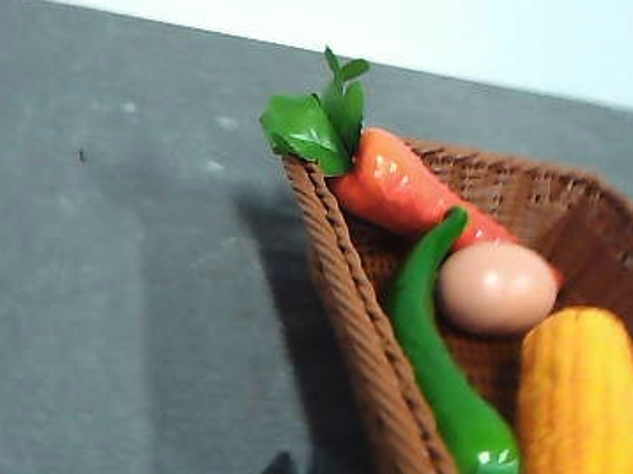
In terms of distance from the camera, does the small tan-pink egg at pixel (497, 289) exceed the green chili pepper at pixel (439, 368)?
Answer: yes
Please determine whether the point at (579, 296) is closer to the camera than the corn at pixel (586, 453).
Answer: no
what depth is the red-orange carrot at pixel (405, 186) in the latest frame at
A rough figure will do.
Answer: roughly 39 cm
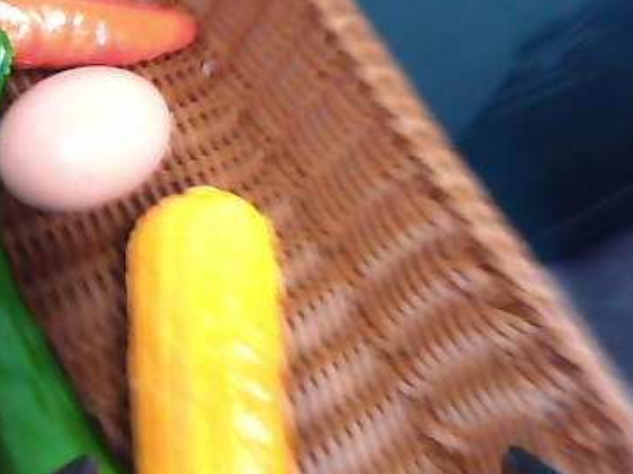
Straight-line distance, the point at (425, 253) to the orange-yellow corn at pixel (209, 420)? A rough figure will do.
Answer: roughly 10 cm
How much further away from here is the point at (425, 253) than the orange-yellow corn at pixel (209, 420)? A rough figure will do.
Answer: roughly 5 cm
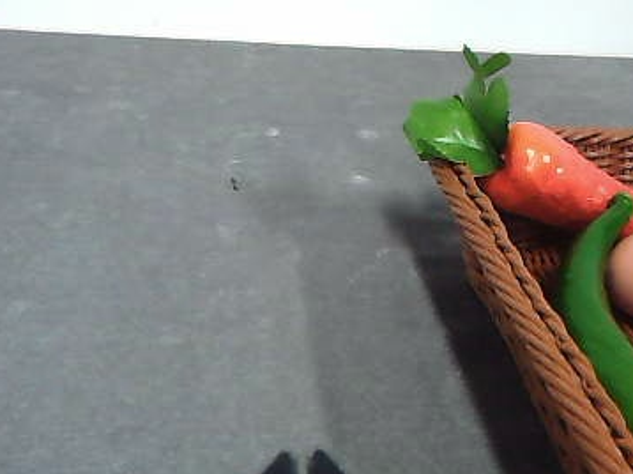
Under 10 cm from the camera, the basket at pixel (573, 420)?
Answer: no
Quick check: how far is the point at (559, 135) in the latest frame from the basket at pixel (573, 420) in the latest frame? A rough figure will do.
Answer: roughly 22 cm
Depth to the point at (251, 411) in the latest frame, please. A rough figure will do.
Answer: roughly 32 cm
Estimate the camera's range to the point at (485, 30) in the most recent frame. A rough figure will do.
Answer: roughly 76 cm
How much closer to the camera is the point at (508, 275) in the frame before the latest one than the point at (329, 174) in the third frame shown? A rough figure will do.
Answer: 26 cm
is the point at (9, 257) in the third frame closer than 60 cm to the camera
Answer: yes
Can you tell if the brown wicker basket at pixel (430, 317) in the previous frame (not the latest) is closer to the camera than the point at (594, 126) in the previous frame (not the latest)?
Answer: yes
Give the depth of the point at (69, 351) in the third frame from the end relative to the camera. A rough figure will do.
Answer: roughly 32 cm
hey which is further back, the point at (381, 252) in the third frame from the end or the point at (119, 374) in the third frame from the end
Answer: the point at (381, 252) in the third frame from the end
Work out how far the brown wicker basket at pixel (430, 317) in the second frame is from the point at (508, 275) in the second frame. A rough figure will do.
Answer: roughly 3 cm
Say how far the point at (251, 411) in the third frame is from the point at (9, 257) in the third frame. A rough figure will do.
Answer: roughly 16 cm
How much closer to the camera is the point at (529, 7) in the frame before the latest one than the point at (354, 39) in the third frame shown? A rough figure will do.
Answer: 36 cm
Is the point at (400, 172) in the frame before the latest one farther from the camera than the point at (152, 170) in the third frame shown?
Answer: no
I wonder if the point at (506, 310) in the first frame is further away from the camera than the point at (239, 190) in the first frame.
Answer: no
